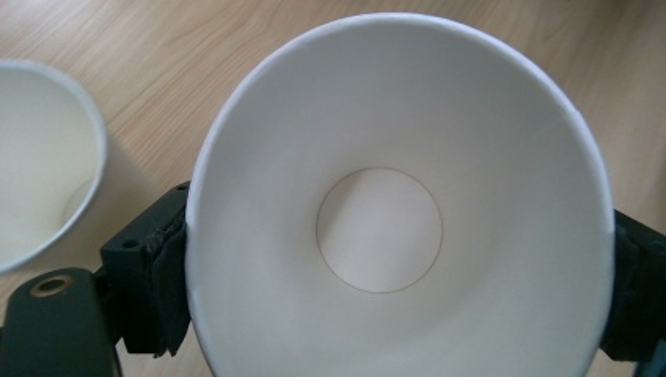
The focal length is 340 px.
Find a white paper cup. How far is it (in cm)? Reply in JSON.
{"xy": [401, 204], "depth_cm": 13.3}
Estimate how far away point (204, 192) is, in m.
0.072
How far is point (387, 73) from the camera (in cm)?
8.6
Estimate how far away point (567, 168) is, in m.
0.071
